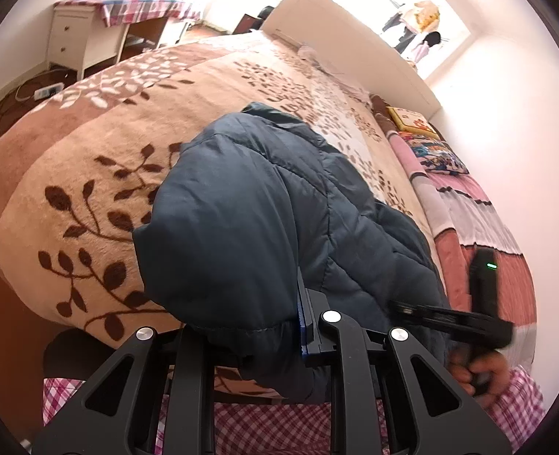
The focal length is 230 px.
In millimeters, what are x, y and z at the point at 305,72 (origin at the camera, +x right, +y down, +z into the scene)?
(148, -820, 982)

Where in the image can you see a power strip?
[48,91]

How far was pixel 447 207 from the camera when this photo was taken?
82.0 cm

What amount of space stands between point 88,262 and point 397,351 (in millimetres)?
211

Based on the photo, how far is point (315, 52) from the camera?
4.459 ft

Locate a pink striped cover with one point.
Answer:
(469,212)

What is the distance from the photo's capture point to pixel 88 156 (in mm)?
164

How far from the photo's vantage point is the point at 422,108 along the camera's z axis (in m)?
1.668

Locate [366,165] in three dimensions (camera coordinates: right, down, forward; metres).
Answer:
(0.257, -0.180, 0.605)

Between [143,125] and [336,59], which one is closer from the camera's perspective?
[143,125]

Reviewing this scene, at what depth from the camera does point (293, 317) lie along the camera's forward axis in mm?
95

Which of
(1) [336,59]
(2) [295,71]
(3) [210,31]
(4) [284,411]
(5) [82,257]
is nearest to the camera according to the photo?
(5) [82,257]

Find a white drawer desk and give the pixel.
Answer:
(77, 32)

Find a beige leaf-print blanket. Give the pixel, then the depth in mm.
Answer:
(92, 161), 166 mm

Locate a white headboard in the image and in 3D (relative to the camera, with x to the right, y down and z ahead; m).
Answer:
[348, 47], at (0.597, -1.484, 1.351)

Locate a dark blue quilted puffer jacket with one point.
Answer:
(261, 212)

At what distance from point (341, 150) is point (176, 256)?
1.823 ft

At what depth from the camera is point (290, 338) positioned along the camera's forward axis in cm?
9.2

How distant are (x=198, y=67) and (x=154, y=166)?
1.172ft

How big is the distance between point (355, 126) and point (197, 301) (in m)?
0.933

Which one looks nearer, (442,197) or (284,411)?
(284,411)

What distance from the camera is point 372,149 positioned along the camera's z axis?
760 millimetres

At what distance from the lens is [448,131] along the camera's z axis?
4.935 feet
